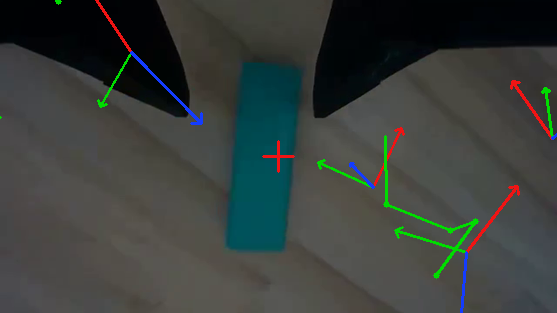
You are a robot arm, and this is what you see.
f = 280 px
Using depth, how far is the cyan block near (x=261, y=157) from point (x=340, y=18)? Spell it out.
Six centimetres
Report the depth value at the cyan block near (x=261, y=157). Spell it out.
Twelve centimetres
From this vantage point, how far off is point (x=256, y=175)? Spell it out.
Twelve centimetres
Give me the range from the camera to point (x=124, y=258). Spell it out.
Thirteen centimetres
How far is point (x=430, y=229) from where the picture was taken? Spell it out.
Fourteen centimetres
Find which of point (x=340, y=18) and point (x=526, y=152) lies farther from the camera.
Point (x=526, y=152)
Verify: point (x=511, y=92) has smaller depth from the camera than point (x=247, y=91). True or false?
False
